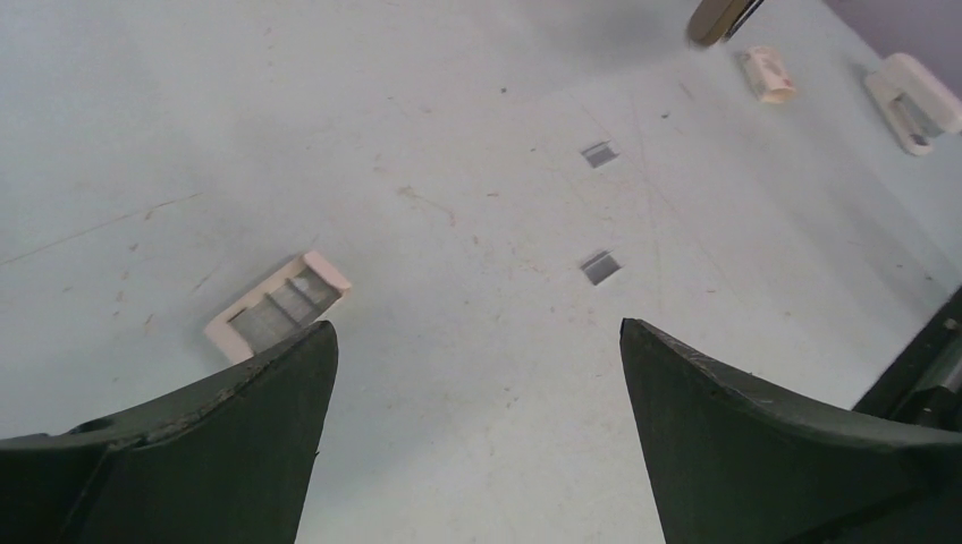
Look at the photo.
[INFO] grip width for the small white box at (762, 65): 34 mm
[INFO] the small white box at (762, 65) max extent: 59 mm
